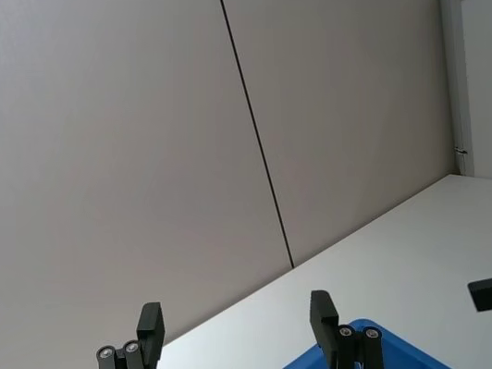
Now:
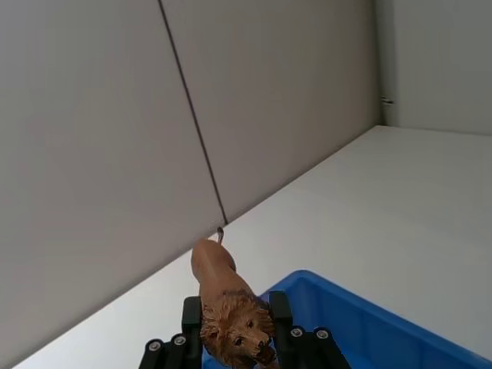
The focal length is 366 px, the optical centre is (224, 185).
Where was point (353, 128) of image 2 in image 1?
[424, 176]
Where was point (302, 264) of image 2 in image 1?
[366, 312]
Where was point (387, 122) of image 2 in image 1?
[460, 171]
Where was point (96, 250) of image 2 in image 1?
[175, 283]
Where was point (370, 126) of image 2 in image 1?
[443, 174]
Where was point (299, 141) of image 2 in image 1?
[366, 190]
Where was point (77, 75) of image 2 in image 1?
[170, 133]
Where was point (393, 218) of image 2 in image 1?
[464, 274]
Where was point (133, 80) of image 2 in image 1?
[215, 137]
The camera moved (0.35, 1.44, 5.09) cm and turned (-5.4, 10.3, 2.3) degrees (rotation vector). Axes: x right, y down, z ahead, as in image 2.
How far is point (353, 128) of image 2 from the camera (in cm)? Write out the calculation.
Match in image 1: (424, 176)
Lens distortion: small
Corrected for the turn = (424, 176) rotated by (5.4, -10.3, -2.3) degrees = (345, 137)
Parallax in y = 137 - 128 = 9 px, too small to triangulate
Estimated depth ~ 73.9 cm
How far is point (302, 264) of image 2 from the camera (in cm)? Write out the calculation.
Match in image 1: (366, 312)
Lens distortion: small
Corrected for the turn = (366, 312) rotated by (5.4, -10.3, -2.3) degrees = (296, 265)
Parallax in x = 296 - 302 = -6 px, too small to triangulate
Estimated depth ~ 45.0 cm
